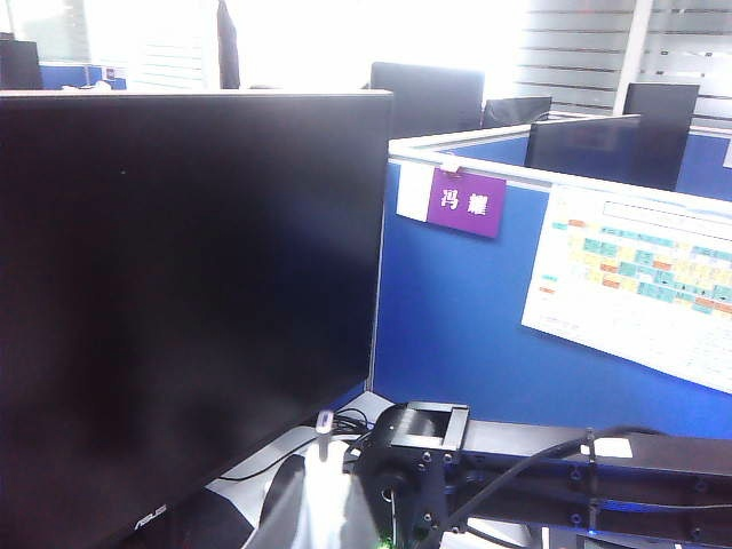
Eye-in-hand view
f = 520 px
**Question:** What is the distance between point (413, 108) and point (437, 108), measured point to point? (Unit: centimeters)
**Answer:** 6.4 cm

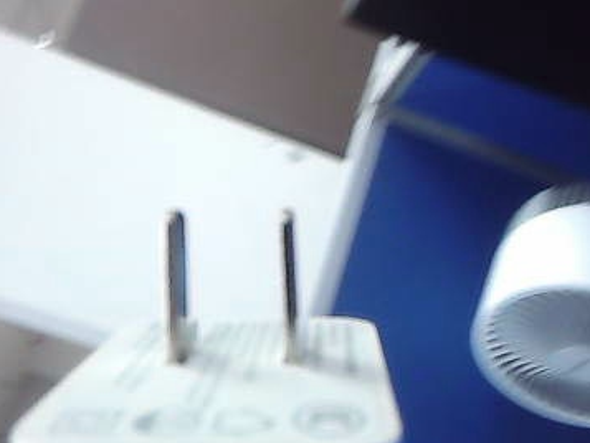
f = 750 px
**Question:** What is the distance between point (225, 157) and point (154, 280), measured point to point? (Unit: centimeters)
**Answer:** 36.4 cm

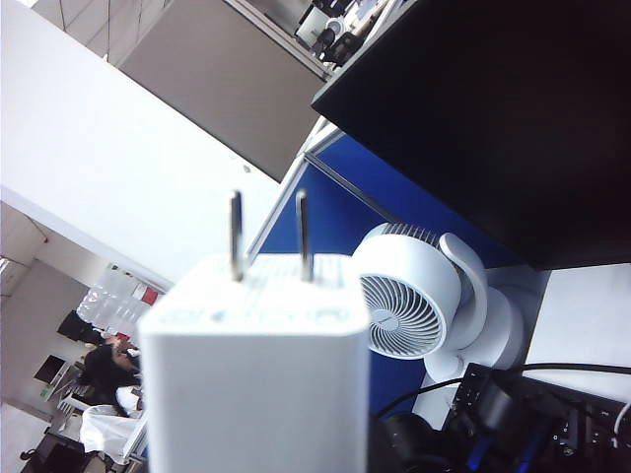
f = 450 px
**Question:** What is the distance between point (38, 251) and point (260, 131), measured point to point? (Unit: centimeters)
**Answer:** 352.5 cm

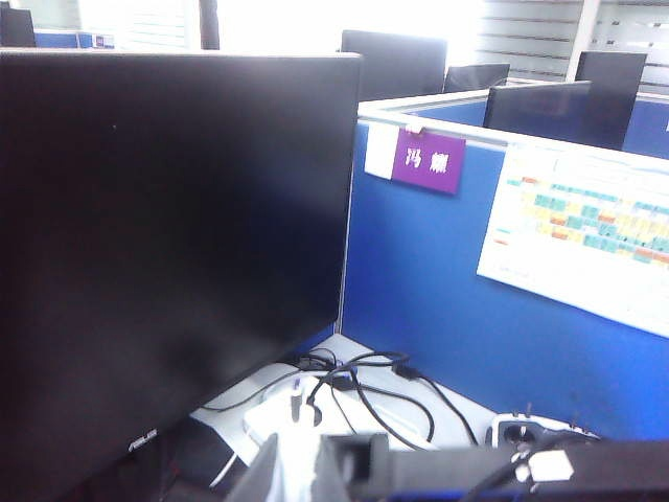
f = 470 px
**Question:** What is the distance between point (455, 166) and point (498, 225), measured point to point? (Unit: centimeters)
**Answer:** 11.1 cm

